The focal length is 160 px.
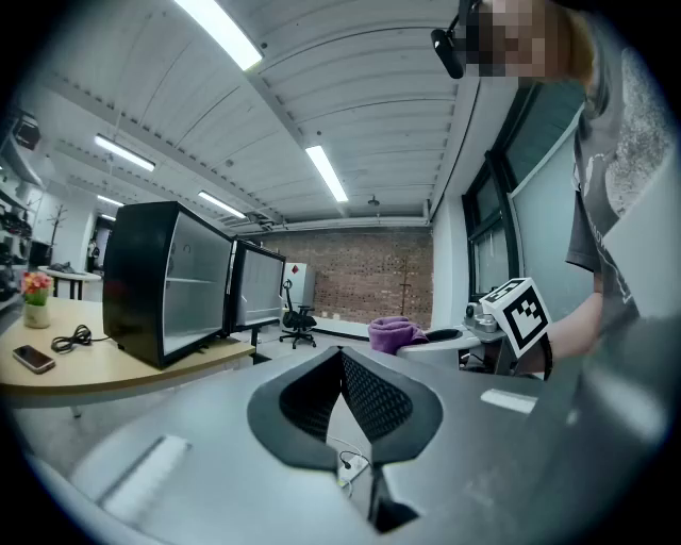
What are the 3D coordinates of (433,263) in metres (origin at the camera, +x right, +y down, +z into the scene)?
(1.952, -0.144, 3.101)

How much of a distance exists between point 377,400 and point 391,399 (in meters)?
0.012

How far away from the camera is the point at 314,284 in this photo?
12.132 ft

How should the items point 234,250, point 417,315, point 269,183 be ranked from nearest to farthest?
point 234,250
point 269,183
point 417,315

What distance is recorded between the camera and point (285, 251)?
4180mm

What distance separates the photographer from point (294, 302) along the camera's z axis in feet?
10.262

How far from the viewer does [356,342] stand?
3079 millimetres

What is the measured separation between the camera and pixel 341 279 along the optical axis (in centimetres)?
362.1

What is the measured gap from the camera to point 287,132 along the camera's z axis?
1426 mm

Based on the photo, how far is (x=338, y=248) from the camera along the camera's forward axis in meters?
3.757

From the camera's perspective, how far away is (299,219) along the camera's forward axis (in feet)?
13.606

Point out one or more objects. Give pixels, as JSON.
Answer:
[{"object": "fridge", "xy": [171, 280]}]

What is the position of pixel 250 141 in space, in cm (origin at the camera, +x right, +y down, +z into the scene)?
(-122.0, -176.3, 167.5)

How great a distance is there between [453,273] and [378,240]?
6.110 ft

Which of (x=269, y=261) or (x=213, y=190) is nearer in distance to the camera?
(x=269, y=261)

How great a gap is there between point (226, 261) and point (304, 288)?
8.506 ft

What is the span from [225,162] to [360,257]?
3186 millimetres

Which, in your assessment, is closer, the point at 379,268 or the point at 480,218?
the point at 480,218
